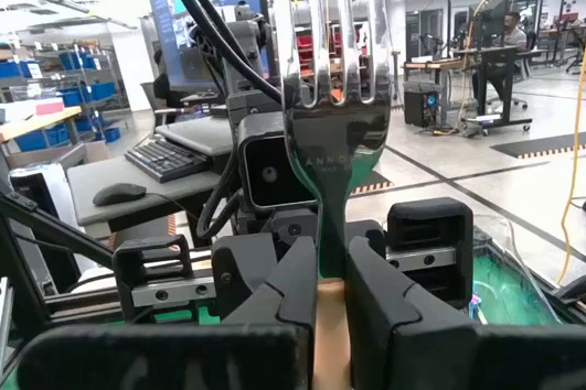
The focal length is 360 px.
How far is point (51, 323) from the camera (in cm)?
53.6
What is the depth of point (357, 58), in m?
0.092
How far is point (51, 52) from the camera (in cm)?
460.3
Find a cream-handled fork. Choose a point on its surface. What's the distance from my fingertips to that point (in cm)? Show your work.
Where the fingertips would meet: at (329, 254), depth ≈ 10.9 cm
Cream-handled fork: at (336, 127), depth ≈ 9.4 cm
Forward = object depth − fingertip depth = 9.4 − 10.9 = -1.5 cm
Right of the fingertips ≈ 0.0 cm
Down from the fingertips ≈ -3.6 cm
Straight-line distance = √(forward² + right² + down²) = √((-1.5)² + 0.0² + (-3.6)²) = 3.9 cm
